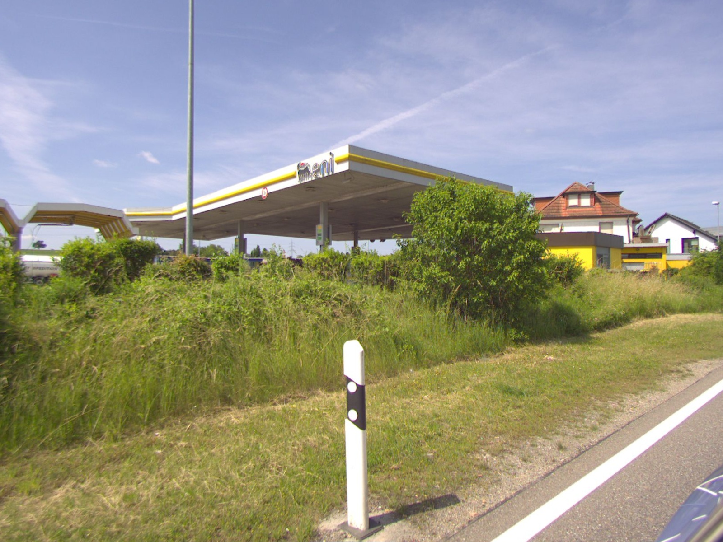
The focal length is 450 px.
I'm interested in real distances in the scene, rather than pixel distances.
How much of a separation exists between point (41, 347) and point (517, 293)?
962cm

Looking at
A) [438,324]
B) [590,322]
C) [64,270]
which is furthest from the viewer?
[590,322]

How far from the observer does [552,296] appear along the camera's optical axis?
11.6 metres

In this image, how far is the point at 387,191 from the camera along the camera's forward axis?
74.5 feet

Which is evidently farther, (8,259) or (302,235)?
(302,235)

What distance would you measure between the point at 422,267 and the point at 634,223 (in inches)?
1566

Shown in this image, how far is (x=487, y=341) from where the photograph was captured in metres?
8.54

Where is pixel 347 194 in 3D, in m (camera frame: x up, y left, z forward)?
(3.79, 0.74, 23.09)

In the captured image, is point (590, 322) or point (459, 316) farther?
point (590, 322)

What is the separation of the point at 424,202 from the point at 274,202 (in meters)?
17.7

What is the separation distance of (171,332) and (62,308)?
1.12 m

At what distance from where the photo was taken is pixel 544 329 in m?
9.84

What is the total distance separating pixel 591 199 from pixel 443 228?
128ft

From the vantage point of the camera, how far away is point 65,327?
17.4 ft

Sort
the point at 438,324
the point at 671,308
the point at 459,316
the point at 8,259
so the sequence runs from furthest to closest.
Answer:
the point at 671,308 > the point at 459,316 > the point at 438,324 > the point at 8,259

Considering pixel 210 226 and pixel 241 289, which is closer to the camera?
pixel 241 289

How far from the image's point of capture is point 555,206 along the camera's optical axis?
141 feet

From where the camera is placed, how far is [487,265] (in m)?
9.88

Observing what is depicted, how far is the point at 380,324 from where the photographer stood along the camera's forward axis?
7.62m

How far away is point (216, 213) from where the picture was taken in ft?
100

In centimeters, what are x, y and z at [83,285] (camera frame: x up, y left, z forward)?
(-19, 370, 589)

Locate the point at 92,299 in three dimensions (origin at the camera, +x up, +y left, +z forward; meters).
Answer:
(-0.35, 3.43, 5.64)

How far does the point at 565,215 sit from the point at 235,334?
41.9m
